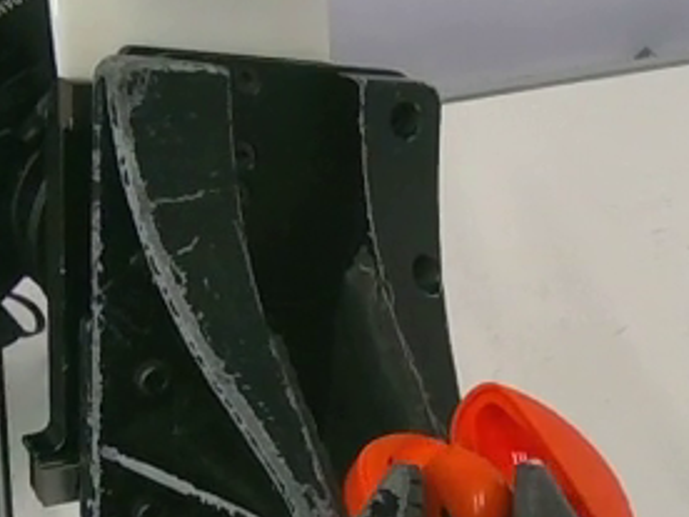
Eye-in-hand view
<question>How far does the camera sit from point (318, 460)?
A: 0.318 m B: 0.093 m C: 0.172 m D: 0.050 m</question>
<answer>C</answer>
<question>What's the depth of point (582, 458) in this frame?
A: 0.158 m B: 0.085 m</question>
<answer>A</answer>
<question>How far off is point (660, 328) from whoever took this picture?
A: 5.030 m B: 2.438 m C: 1.181 m D: 0.572 m</question>
<answer>D</answer>
<question>Farther one, point (283, 178) or point (203, 280)?
A: point (283, 178) B: point (203, 280)</question>
<answer>A</answer>
<question>Can you tell how far point (156, 475) is from the camera?
A: 0.193 m B: 0.374 m</question>
<answer>A</answer>
<question>depth of point (83, 168)
A: 0.198 m B: 0.397 m C: 0.140 m D: 0.280 m</question>
<answer>A</answer>
